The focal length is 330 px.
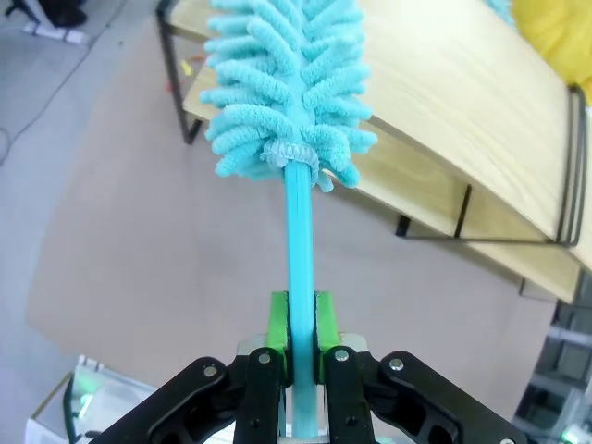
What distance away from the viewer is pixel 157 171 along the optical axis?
49.2cm

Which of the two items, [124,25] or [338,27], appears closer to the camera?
[338,27]

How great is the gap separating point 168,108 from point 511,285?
83.6 centimetres

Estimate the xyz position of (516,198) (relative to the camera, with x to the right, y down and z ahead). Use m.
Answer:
(0.195, -0.035, 0.262)

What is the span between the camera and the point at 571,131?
288mm

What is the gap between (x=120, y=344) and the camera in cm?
47.9

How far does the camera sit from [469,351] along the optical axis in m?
0.677

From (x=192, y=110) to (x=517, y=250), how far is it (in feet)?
1.790

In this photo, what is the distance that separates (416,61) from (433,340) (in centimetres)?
58.0

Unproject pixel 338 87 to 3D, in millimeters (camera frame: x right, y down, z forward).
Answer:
(14, -61, 127)

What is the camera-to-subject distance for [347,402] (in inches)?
3.33

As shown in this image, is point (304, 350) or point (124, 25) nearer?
point (304, 350)

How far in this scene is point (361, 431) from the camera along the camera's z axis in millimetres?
74

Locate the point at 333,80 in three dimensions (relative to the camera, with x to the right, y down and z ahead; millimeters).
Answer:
(13, -64, 126)

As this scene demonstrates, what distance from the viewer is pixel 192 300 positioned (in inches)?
20.25

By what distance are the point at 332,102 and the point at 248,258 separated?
431 mm

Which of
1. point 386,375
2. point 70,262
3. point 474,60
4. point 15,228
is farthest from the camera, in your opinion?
point 15,228

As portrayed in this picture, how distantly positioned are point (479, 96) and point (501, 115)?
0.031m

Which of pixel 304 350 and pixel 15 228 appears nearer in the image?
pixel 304 350

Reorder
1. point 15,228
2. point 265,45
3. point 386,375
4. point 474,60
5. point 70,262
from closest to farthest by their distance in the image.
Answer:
point 386,375 → point 265,45 → point 474,60 → point 70,262 → point 15,228

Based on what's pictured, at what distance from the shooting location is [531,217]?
0.270 m

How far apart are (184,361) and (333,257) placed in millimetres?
312

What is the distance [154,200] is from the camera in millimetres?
493
